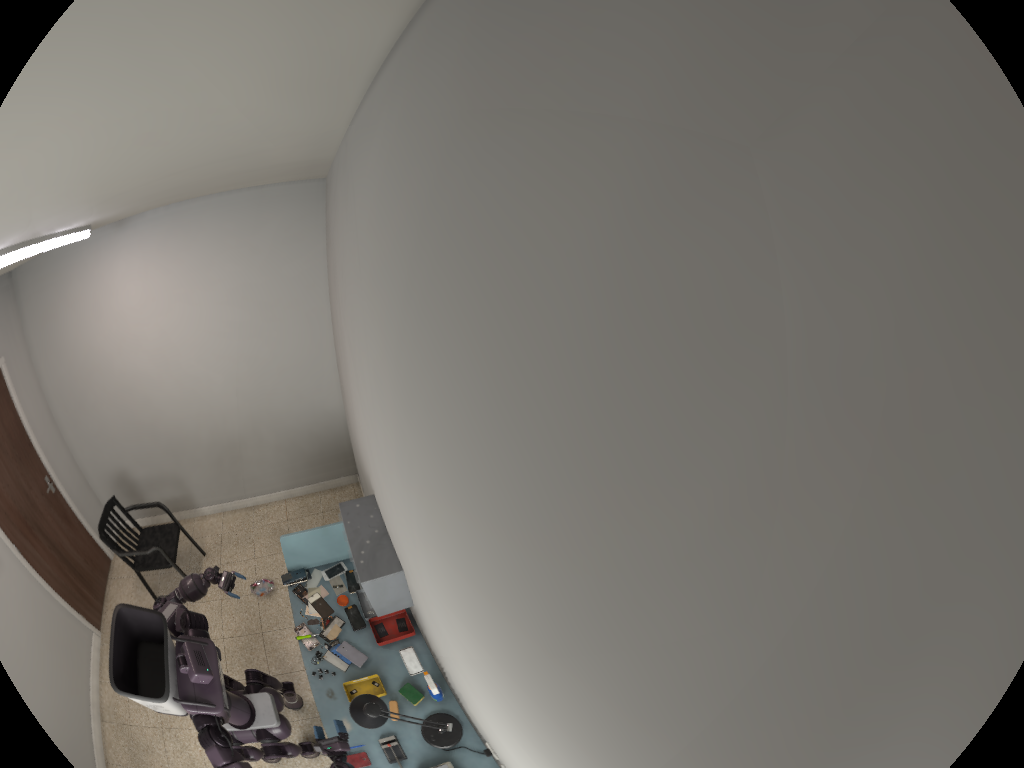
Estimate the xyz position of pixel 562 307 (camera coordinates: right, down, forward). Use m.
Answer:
(0.017, -0.026, 0.117)

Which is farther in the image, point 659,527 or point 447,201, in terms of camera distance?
point 447,201

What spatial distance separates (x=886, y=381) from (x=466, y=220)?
0.179 m

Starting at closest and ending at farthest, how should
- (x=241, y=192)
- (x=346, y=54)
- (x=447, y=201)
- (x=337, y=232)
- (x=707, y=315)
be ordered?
(x=707, y=315) < (x=447, y=201) < (x=346, y=54) < (x=337, y=232) < (x=241, y=192)

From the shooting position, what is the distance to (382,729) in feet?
2.799

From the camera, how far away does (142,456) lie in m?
1.706

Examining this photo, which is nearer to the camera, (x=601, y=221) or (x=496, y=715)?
(x=601, y=221)

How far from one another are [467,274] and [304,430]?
9.602 feet

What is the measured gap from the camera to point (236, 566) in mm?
1924

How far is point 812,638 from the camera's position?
4.8 centimetres

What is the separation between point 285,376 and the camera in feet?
7.412

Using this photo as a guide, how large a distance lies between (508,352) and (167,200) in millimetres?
2347

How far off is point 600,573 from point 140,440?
343.5 centimetres

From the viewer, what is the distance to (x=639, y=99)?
68 millimetres

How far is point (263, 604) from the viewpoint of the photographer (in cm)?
173.9

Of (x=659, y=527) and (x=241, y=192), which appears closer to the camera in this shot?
(x=659, y=527)

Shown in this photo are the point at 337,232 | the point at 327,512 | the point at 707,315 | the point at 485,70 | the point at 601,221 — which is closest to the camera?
the point at 707,315

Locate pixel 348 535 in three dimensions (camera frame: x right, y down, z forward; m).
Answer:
(-0.613, 0.568, 1.134)

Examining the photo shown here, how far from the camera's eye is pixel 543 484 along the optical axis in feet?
0.488

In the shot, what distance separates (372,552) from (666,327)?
1300mm

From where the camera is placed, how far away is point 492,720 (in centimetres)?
48.5

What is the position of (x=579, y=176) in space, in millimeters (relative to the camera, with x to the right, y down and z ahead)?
(21, -65, 95)

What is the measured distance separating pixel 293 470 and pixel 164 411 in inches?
50.02
